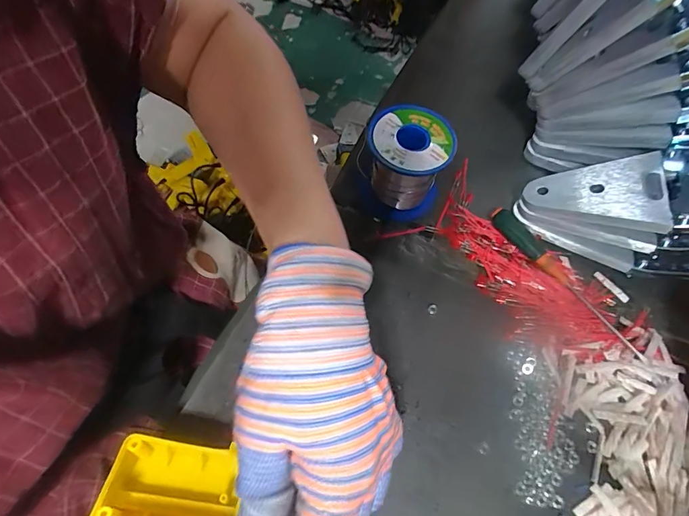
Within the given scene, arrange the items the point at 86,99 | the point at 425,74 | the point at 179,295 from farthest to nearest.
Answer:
the point at 425,74, the point at 179,295, the point at 86,99

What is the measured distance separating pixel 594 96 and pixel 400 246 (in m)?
0.185

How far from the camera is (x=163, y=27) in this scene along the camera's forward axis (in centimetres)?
22.4

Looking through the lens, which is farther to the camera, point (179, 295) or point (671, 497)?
point (179, 295)

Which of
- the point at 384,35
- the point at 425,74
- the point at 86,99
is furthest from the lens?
the point at 384,35

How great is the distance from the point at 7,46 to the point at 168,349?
0.201m

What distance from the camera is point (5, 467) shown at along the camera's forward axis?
0.192m

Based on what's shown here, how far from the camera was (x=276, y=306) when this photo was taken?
16.9cm

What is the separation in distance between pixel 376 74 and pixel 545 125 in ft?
4.997

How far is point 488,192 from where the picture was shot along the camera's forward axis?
0.379m

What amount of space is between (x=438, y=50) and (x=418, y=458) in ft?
1.452

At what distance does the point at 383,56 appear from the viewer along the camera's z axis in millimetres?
1703

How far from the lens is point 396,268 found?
30.7 cm

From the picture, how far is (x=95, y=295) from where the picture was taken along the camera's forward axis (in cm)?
23.3

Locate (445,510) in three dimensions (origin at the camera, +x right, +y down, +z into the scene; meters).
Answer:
(0.062, 0.154, 0.235)

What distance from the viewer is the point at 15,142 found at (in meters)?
0.174

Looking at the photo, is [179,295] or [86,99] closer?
[86,99]

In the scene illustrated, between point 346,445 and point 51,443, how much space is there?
162 mm

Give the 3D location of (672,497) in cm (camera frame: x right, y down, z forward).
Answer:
(19.9, 14.6, 22.8)

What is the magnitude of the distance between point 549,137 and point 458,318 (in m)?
0.186

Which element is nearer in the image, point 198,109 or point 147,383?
point 198,109

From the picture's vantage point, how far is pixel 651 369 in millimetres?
266

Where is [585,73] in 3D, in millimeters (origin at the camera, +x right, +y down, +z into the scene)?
(177, -135, 279)
